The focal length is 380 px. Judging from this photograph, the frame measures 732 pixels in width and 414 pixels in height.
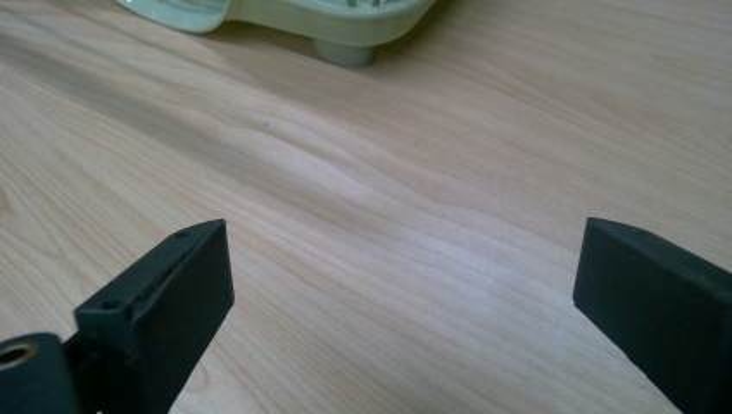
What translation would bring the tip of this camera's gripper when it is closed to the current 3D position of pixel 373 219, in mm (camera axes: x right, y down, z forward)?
(-5, -3, 70)

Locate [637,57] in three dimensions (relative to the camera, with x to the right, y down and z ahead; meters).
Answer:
(0.173, -0.095, 0.235)

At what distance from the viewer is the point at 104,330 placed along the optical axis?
5.8cm

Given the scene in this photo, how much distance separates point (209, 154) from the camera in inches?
8.32

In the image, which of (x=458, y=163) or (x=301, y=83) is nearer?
(x=458, y=163)

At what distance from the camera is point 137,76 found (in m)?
0.253

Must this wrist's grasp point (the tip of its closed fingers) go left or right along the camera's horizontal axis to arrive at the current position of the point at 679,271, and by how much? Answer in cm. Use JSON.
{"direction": "right", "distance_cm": 4.9}

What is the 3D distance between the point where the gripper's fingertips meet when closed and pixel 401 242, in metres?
0.063

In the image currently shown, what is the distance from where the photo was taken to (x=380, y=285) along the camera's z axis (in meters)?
0.164

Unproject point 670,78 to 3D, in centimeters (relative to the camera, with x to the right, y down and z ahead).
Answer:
(18.4, -7.8, 22.3)

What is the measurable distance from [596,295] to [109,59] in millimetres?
323

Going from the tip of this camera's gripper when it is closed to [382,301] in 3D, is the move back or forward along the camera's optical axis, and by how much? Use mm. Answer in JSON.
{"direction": "forward", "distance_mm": 48}

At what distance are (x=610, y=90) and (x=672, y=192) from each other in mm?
74

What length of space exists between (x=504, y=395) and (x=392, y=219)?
3.40 inches

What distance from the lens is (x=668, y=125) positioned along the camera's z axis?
204 millimetres

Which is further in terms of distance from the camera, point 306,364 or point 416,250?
point 416,250

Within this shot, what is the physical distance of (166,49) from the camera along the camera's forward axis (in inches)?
10.56

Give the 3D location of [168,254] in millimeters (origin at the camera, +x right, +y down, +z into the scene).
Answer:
(-39, 9, 74)

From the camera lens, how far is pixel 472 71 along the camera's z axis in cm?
23.6

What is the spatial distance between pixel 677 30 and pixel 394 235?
24.5cm

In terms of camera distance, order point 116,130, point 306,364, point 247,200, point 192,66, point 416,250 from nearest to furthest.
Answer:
1. point 306,364
2. point 416,250
3. point 247,200
4. point 116,130
5. point 192,66

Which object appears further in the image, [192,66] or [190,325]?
[192,66]

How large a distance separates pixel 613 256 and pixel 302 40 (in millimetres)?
243

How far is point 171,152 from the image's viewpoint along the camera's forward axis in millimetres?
214

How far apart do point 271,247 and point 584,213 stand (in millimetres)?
149

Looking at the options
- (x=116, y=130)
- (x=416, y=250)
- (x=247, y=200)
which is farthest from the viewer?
(x=116, y=130)

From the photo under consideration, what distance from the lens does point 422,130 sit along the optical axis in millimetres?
212
